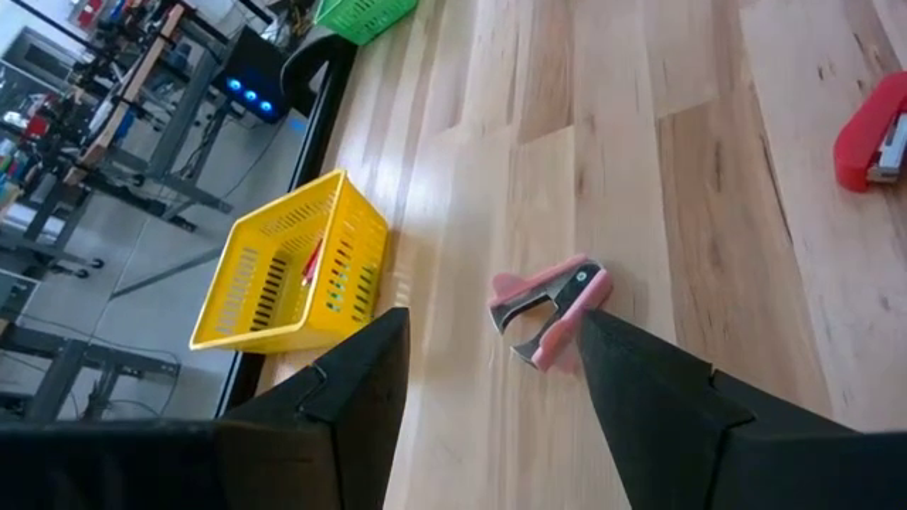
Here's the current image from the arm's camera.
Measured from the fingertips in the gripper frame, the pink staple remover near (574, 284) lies 43 millimeters right, 26 millimeters down and 95 millimeters forward.
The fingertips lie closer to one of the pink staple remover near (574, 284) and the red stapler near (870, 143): the pink staple remover.
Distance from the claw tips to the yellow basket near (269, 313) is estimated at 328 millimeters.
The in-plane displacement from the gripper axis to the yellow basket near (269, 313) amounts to 170 millimeters left and 120 millimeters down.
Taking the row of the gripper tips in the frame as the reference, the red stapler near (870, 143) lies above it.
